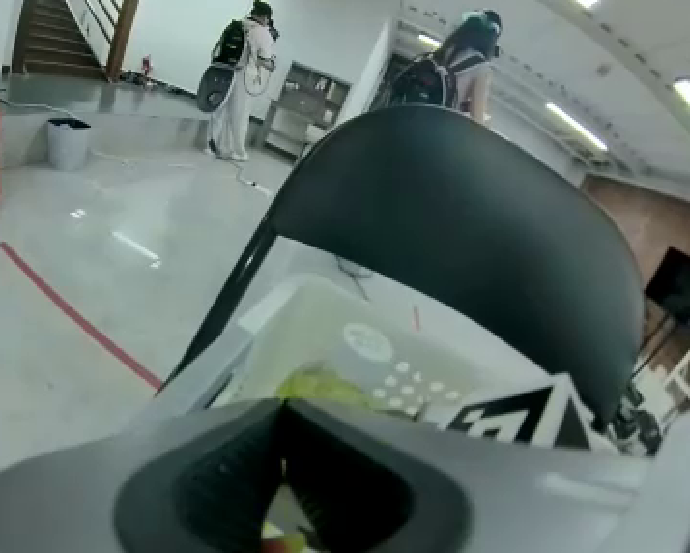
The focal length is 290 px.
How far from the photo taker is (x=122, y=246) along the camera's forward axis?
955 mm

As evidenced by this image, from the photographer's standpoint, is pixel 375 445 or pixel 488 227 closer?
pixel 375 445

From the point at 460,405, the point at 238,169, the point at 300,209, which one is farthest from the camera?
the point at 238,169

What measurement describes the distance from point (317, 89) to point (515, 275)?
398.9 cm

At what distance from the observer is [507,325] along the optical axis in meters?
0.28

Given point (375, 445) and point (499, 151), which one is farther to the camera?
point (499, 151)

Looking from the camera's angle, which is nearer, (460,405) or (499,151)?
(460,405)

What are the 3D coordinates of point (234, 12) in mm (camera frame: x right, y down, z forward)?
(-1374, -3778, 3000)

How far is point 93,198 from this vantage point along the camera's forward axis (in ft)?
3.52

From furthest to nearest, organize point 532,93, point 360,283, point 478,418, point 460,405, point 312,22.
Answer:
point 532,93, point 312,22, point 360,283, point 460,405, point 478,418

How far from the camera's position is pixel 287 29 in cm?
311.4

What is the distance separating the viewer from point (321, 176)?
9.90 inches

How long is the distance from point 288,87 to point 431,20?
8.303ft

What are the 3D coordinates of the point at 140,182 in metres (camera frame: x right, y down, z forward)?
(-1.213, -0.565, 1.412)

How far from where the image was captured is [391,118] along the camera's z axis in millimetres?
257

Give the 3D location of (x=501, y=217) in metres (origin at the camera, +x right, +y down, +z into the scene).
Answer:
(0.152, -0.054, 0.272)

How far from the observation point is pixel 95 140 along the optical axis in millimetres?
1328

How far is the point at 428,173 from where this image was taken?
0.26 metres

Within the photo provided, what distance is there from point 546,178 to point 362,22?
4234 millimetres

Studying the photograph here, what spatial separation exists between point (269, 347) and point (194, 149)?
2.88 meters

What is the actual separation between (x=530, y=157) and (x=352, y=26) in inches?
165.22

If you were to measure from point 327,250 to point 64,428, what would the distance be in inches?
27.71

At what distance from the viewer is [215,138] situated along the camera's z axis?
7.863 ft
